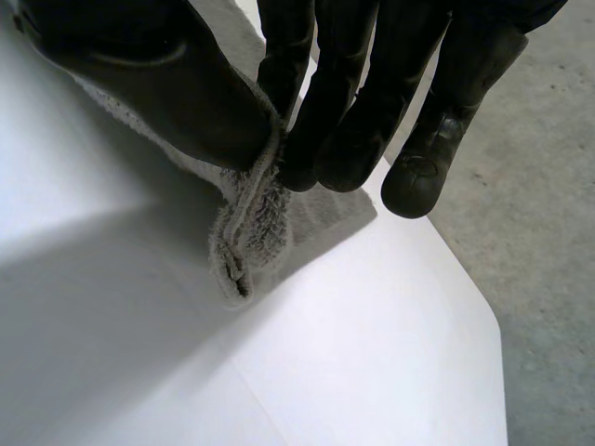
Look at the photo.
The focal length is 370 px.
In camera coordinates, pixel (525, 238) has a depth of 60.2 cm.
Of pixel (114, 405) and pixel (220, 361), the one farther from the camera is pixel (220, 361).
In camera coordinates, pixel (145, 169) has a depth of 22.8 cm.
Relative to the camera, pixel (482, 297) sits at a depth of 64.4 cm.
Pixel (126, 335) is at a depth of 16.6 cm.
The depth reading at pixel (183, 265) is 21.0 cm.
